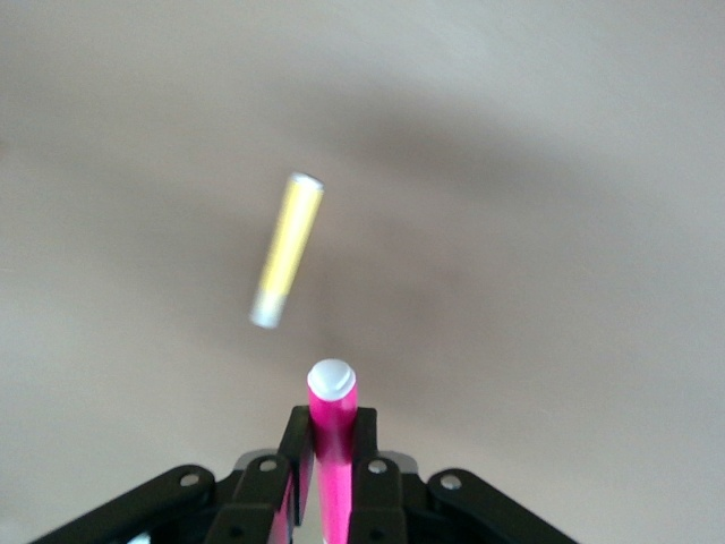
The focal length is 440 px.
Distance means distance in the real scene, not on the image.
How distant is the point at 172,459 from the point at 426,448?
27.0 cm

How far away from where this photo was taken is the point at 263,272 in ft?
1.166

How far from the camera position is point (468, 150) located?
0.295 meters

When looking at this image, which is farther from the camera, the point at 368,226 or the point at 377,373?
the point at 377,373

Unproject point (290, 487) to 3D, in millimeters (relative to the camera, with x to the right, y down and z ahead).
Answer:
(-20, 57, 116)

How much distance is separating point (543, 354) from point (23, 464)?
0.578 metres

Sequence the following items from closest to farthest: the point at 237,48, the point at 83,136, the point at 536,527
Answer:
the point at 536,527, the point at 237,48, the point at 83,136

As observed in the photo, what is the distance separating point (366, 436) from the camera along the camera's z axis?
137 mm

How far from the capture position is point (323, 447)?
0.485 ft

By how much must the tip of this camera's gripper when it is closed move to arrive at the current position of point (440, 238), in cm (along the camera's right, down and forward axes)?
(6.6, -8.6, 16.1)

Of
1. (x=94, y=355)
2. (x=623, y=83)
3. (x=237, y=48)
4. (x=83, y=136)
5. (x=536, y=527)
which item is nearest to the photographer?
(x=536, y=527)

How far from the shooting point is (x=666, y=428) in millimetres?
368

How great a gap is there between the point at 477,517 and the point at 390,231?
246 millimetres

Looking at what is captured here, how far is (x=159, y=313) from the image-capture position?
1.268ft

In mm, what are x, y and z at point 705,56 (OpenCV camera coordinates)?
(199, -128, 255)

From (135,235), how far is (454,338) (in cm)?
27.4

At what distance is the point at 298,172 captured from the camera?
31.7cm

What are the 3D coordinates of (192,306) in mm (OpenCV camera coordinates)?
(-150, 28, 379)

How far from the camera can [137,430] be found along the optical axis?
17.79 inches

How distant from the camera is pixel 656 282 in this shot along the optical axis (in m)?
0.316

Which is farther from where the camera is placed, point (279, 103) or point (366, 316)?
point (366, 316)

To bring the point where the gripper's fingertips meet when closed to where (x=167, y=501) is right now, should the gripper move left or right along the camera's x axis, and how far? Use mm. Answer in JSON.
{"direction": "left", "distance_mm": 36}

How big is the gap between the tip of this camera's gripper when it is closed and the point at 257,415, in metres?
0.284

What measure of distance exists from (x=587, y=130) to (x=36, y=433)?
0.602 m

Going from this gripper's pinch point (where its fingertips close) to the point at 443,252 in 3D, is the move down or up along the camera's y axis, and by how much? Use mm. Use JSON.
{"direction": "up", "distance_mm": 76}

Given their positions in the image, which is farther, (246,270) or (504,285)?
(246,270)

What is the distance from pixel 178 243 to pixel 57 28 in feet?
0.539
